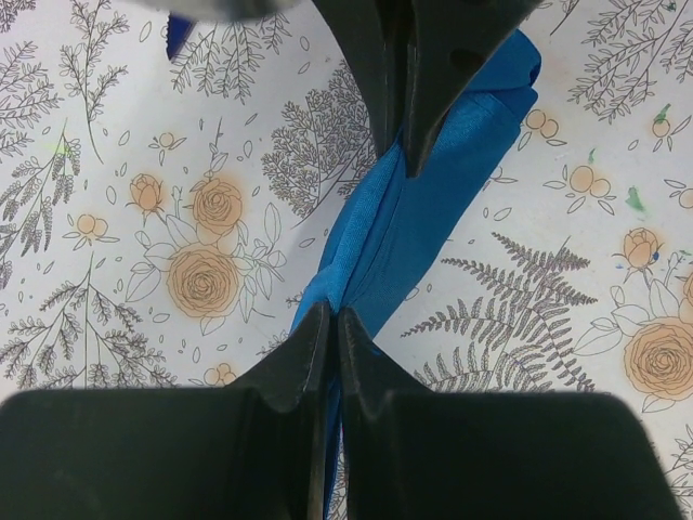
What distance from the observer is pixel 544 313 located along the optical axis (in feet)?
0.69

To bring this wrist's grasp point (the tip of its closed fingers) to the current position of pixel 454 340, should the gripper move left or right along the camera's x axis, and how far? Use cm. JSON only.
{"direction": "right", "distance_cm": 6.0}

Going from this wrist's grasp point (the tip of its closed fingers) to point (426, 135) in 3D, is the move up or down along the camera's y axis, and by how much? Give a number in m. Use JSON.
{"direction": "up", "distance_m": 0.060}

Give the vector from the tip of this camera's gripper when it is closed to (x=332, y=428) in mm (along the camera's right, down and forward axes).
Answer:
(0, 24, -40)

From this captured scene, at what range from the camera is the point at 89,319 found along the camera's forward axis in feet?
0.76

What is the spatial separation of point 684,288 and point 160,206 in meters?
0.27

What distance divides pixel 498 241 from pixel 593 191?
5.1 centimetres

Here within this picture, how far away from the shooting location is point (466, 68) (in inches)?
3.92

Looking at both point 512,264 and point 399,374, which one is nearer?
point 399,374

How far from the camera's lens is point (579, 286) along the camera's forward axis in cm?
20.9

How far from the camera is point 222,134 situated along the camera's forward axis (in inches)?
8.61

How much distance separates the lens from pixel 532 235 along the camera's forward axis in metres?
0.21

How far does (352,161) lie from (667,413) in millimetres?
201

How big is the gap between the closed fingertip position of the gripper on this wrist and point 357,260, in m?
0.02

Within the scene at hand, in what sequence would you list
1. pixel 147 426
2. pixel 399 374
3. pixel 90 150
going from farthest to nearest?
pixel 90 150 > pixel 399 374 > pixel 147 426

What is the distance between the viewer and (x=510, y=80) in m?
0.19

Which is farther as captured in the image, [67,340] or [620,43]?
[67,340]

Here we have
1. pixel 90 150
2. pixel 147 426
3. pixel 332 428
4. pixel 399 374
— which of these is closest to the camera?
pixel 147 426

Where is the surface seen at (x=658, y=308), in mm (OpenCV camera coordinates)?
(158, 22, 206)

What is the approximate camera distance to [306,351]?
0.323 ft

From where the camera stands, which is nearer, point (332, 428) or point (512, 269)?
point (332, 428)

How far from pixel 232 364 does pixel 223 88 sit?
0.14 metres

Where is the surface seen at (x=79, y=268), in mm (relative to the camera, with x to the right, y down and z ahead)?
(-141, 2, 230)

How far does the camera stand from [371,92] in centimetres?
12.8

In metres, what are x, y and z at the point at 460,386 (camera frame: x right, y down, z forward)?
(0.063, 0.063, 0.217)

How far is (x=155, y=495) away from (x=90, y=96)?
0.25 metres

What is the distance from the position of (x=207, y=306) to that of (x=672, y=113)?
0.817 feet
